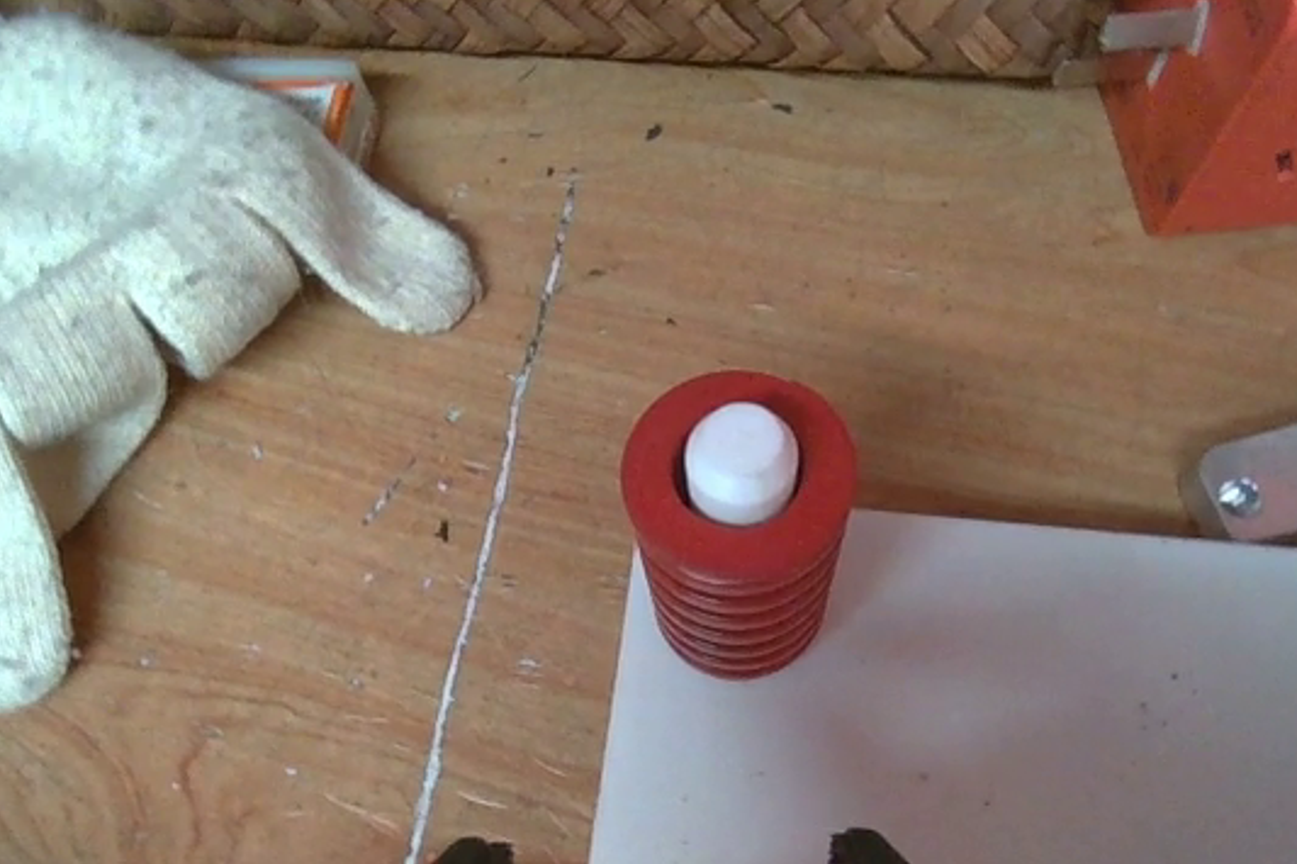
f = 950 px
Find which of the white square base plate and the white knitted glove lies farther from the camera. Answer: The white knitted glove
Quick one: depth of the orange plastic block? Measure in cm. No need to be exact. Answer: 17 centimetres
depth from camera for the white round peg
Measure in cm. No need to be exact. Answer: 11 centimetres
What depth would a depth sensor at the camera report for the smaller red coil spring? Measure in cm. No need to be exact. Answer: 11 centimetres
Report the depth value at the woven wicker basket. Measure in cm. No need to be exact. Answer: 21 centimetres
